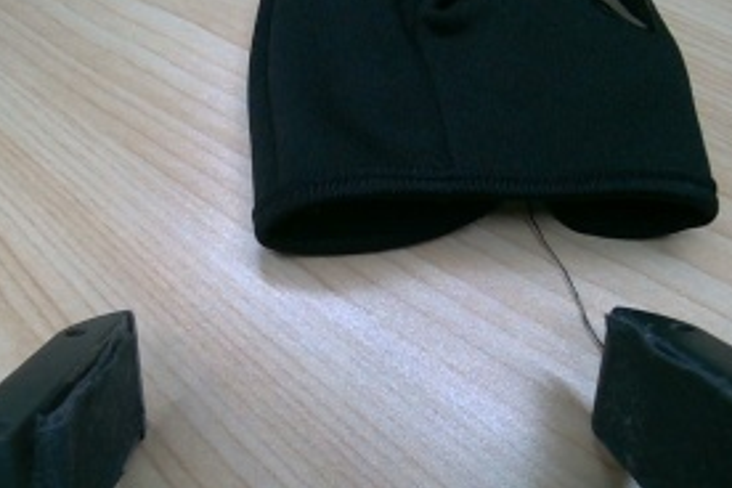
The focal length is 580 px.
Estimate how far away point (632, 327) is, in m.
0.080
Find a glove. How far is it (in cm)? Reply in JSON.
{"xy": [452, 96], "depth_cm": 11.9}
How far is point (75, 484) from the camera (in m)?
0.062
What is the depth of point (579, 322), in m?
0.112
